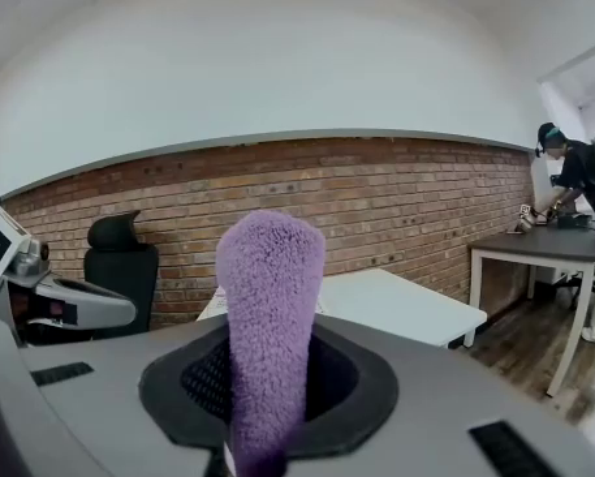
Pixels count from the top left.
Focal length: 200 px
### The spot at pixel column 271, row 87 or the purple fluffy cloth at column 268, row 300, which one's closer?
the purple fluffy cloth at column 268, row 300

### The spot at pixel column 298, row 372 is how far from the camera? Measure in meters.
about 0.071m

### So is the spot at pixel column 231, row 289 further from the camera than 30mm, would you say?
yes

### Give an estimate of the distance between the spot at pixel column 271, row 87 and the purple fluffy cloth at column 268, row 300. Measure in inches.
about 38.0in

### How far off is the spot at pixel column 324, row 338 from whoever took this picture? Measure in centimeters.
about 7.5cm

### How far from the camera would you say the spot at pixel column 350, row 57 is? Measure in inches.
about 30.6in

